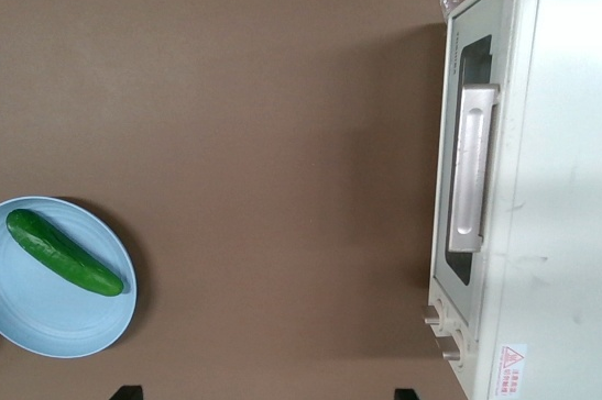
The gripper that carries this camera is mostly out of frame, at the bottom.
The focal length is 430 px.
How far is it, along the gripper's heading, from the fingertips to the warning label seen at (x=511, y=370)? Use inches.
8.0 inches.
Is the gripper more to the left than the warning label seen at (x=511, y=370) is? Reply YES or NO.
YES.
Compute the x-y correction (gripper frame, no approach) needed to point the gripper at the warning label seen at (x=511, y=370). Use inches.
7.5 inches to the right, 3.3 inches down.
